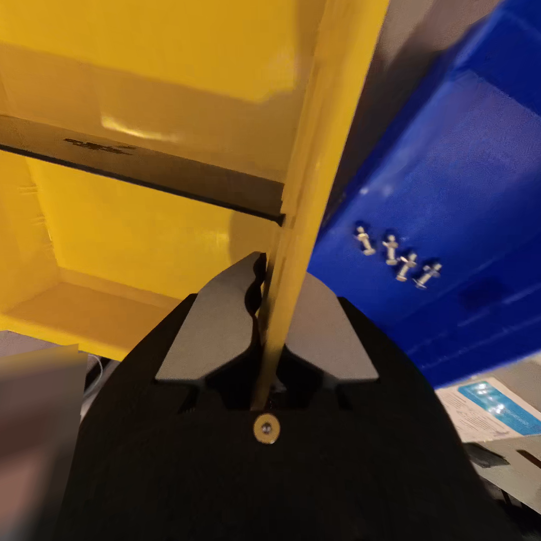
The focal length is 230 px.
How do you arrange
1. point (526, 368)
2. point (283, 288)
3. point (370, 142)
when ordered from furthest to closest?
point (526, 368), point (370, 142), point (283, 288)

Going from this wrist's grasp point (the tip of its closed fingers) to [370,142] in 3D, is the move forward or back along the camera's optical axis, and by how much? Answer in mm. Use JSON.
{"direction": "forward", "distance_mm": 67}

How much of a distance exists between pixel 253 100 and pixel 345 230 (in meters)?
0.18

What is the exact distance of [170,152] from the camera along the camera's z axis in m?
0.14

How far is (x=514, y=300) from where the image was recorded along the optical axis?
0.22 m

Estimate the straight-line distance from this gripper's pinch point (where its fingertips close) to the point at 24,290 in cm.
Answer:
18.7

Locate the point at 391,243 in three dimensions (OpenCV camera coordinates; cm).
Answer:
(13.4, -3.0, 25.2)

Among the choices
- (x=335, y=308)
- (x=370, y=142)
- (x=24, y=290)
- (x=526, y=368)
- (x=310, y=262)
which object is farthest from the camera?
(x=526, y=368)

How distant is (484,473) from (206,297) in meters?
1.04

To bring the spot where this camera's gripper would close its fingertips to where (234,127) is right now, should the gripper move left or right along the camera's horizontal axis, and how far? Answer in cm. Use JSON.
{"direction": "left", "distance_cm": 1.9}

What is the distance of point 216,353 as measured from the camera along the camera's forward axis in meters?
0.07

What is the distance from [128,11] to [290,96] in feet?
0.29

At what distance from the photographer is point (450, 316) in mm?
271

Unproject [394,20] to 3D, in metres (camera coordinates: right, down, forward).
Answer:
(0.089, -0.180, 0.163)

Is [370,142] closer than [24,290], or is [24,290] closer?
[24,290]

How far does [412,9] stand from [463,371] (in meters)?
0.31

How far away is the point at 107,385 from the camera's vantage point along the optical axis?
63 millimetres

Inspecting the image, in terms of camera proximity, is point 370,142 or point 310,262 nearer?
point 370,142

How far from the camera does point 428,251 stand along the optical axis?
0.26 m

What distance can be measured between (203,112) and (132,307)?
0.16 meters

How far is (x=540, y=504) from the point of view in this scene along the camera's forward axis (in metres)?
0.71

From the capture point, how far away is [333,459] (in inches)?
1.79

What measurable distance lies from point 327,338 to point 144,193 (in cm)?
15.7

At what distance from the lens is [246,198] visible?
0.10 m

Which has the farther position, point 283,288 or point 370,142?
point 370,142

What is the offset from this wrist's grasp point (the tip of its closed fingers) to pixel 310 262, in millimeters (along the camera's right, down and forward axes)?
(57, -5, 167)

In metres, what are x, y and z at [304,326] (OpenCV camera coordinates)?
(0.012, 0.020, 0.082)
